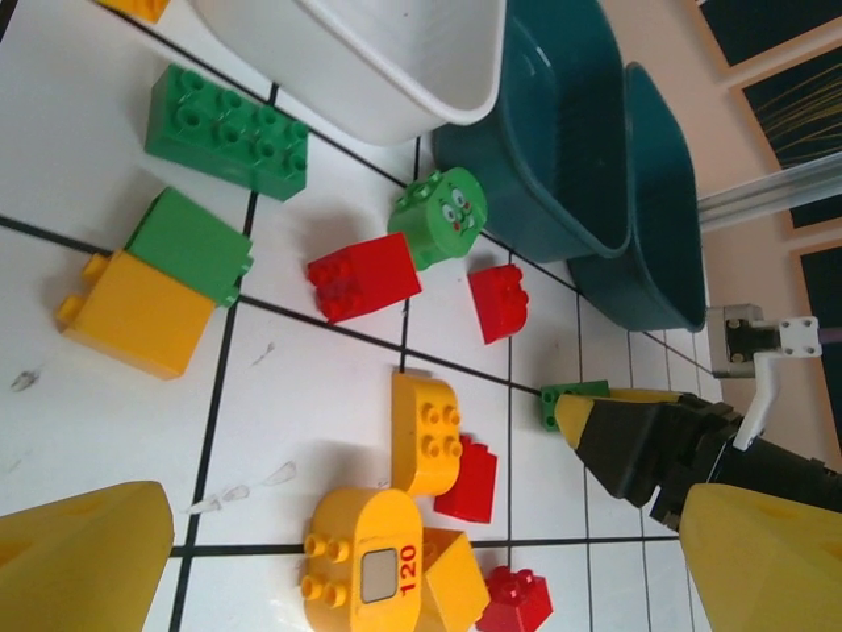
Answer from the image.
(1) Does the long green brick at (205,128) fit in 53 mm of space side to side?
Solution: yes
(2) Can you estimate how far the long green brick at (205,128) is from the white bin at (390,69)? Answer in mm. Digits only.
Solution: 80
